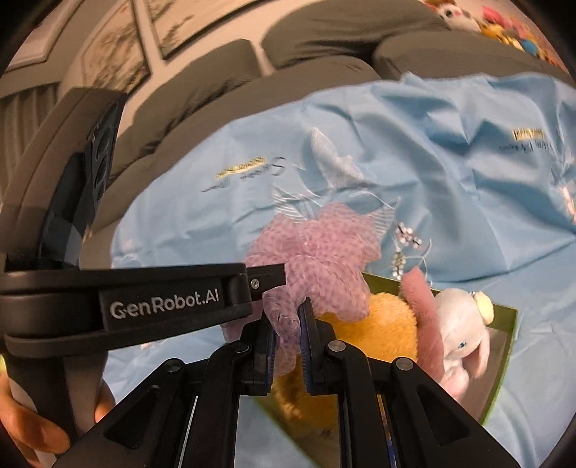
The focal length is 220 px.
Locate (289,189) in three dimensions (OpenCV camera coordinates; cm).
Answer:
(0.5, -8.5, 33.0)

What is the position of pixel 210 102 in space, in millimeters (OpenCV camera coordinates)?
(-225, -427, 535)

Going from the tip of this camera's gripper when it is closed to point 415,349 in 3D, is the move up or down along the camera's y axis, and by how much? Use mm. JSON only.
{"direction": "down", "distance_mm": 31}

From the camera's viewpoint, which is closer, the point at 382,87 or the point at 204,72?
the point at 382,87

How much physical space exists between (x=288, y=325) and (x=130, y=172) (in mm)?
894

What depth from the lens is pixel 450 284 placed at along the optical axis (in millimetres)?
279

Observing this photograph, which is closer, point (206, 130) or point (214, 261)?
point (214, 261)

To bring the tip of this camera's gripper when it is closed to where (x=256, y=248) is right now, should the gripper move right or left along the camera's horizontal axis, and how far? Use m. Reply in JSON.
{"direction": "left", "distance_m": 0.020}

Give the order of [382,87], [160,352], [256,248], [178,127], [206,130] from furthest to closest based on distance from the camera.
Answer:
1. [178,127]
2. [206,130]
3. [160,352]
4. [382,87]
5. [256,248]

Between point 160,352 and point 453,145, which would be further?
point 160,352

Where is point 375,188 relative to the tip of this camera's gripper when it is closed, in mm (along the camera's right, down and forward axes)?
(119, -114, 144)

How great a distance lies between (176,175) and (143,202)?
14.1cm

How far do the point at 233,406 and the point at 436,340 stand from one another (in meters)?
0.140

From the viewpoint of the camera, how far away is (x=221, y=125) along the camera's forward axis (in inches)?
19.29

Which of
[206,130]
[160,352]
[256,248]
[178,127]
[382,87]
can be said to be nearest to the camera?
[256,248]

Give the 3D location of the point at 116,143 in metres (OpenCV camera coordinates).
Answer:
(-0.761, -0.459, 0.703)

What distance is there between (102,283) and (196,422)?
0.042m

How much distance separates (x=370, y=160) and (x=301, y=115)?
0.133 metres

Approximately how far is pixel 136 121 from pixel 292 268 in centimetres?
96.3

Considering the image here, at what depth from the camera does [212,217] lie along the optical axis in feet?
1.278

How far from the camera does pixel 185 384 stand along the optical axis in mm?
61

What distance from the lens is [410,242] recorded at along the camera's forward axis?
0.971 ft

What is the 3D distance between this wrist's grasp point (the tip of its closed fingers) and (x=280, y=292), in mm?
24

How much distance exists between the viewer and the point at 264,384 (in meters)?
0.064

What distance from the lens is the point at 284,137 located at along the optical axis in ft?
1.075

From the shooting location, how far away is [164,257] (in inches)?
18.19

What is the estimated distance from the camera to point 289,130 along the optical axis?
321 millimetres
